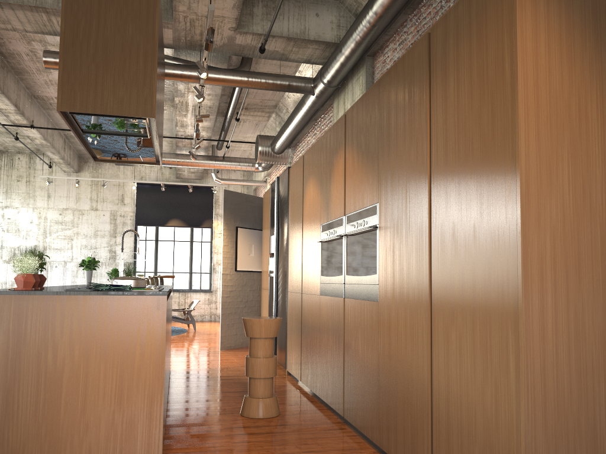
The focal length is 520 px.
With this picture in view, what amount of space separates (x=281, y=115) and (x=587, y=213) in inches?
397

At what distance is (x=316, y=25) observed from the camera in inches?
285

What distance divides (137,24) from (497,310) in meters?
3.14

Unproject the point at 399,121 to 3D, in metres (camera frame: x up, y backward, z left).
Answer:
(0.90, -3.85, -0.71)

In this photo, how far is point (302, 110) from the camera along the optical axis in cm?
894

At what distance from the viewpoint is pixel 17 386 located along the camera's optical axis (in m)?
3.41

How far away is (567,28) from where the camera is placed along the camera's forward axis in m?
2.59

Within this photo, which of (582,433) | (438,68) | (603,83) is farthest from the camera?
(438,68)

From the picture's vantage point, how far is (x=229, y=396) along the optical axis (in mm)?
6092

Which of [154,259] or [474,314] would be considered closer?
[474,314]

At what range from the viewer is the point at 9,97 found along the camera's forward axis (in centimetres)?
983

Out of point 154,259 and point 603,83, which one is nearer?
point 603,83

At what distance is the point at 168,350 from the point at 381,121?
2971 millimetres

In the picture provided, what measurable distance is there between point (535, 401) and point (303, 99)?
23.3 feet

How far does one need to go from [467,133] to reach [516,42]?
1.81 ft

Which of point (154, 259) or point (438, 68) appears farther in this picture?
point (154, 259)

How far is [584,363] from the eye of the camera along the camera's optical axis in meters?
2.49

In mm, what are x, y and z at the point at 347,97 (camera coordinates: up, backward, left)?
(2166, -7738, -650)

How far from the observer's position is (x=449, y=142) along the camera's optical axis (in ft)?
10.3

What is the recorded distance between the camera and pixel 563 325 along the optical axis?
2.47 m

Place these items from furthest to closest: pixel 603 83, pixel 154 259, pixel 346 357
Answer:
pixel 154 259, pixel 346 357, pixel 603 83

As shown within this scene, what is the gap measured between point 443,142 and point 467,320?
3.56ft

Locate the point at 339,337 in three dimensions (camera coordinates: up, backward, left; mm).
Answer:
(-910, -5110, -360)
